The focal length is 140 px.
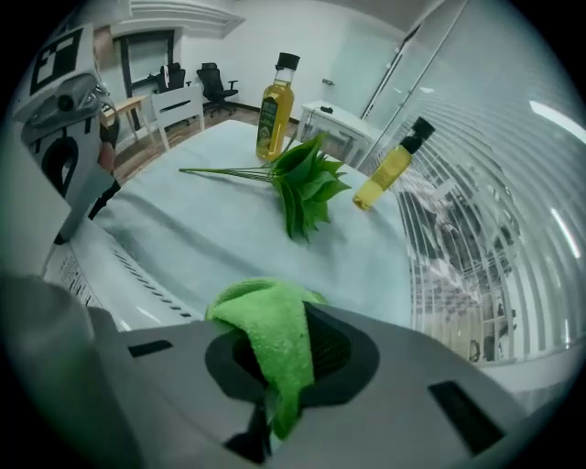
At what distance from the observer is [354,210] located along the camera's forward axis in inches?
11.03

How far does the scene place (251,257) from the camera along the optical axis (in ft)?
0.57

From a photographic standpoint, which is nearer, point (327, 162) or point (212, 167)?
point (327, 162)

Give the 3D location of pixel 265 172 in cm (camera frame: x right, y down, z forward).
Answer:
(-5.9, -12.3, 25.8)

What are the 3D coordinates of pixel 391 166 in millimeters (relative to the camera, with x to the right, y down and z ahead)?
(167, -120, 199)

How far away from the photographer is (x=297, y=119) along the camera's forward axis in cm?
241.1

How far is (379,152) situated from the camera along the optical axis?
0.73 meters

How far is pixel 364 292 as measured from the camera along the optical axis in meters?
0.19

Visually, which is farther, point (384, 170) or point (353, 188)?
point (353, 188)

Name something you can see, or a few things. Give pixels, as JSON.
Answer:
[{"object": "cloth", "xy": [276, 334]}]

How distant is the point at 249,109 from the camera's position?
2.55 metres

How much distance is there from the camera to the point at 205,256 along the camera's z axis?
15.7 cm

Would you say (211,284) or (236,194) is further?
(236,194)

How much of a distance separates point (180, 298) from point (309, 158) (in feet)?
0.76

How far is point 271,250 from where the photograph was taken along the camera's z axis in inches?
7.32

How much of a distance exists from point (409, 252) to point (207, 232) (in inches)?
15.30

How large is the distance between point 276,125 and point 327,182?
0.16 meters

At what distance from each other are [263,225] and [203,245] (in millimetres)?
87
